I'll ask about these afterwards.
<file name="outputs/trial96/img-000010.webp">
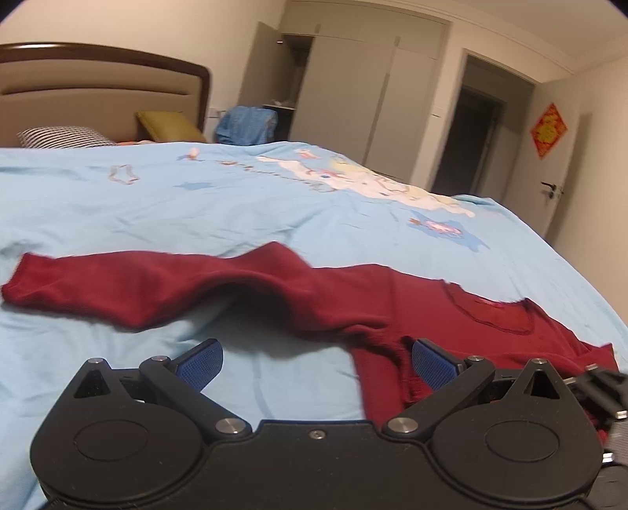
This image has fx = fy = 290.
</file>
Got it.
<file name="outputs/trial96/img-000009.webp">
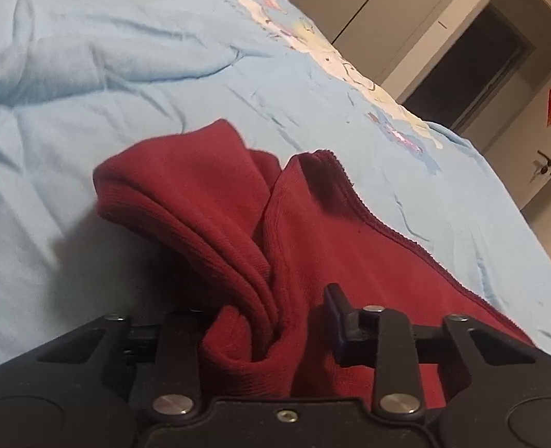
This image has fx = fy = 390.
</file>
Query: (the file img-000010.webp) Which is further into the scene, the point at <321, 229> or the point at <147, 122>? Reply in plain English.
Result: The point at <147, 122> is deeper.
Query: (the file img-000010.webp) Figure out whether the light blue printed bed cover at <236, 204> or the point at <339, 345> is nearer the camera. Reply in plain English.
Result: The point at <339, 345> is closest.
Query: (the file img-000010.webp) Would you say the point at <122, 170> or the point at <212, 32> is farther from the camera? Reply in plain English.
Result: I think the point at <212, 32>.
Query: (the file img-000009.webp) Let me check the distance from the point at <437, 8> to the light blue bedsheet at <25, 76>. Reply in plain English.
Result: Around 2988 millimetres, point to point.
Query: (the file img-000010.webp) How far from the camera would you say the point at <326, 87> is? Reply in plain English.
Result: About 2525 millimetres from the camera.
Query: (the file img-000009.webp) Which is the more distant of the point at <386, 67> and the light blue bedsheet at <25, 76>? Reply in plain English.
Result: That's the point at <386, 67>.
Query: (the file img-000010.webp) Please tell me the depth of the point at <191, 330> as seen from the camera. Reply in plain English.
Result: The camera is 214 millimetres from the point at <191, 330>.
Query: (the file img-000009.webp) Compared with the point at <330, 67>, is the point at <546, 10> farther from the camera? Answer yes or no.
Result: Yes.
